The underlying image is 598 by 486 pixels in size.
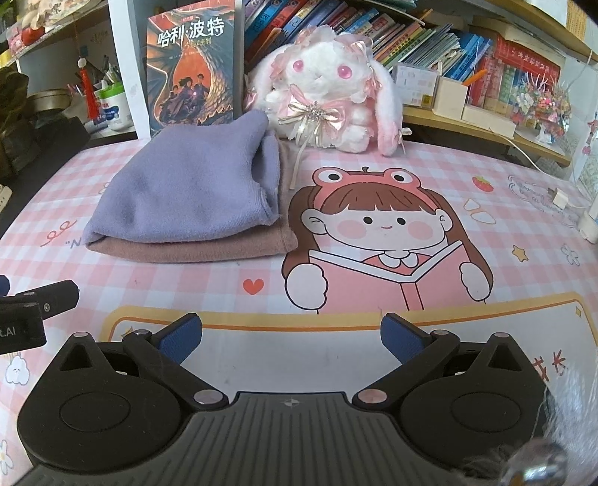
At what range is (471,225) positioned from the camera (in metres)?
0.267

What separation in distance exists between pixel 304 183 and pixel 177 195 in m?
0.146

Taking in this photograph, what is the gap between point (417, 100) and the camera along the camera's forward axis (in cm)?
40.9

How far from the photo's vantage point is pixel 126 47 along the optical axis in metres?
0.304

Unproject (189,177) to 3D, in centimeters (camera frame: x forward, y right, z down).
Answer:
(24.7, -9.5, -6.8)

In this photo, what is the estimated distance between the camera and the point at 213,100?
346 millimetres

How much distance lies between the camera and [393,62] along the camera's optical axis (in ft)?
1.257

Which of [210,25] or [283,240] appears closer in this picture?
[283,240]

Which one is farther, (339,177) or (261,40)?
(261,40)

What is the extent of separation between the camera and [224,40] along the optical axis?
29.5 centimetres

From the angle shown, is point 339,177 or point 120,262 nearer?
point 120,262

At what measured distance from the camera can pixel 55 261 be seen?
237mm

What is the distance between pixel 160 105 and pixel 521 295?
0.540 m

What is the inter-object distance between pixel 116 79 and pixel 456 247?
2.376 feet

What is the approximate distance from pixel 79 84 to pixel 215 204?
2.325 ft

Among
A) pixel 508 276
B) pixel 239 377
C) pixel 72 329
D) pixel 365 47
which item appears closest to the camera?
pixel 239 377

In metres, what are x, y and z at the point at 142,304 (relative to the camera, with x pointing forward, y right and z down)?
(0.205, -0.121, 0.046)

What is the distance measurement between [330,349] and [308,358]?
0.054ft

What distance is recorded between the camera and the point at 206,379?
0.526 ft

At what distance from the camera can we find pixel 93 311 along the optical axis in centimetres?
19.8

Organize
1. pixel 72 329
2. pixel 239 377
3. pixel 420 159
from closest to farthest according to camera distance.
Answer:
pixel 239 377, pixel 72 329, pixel 420 159

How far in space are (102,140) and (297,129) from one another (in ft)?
1.468

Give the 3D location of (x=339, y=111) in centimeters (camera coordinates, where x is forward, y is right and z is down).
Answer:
(32.3, 6.5, -17.7)
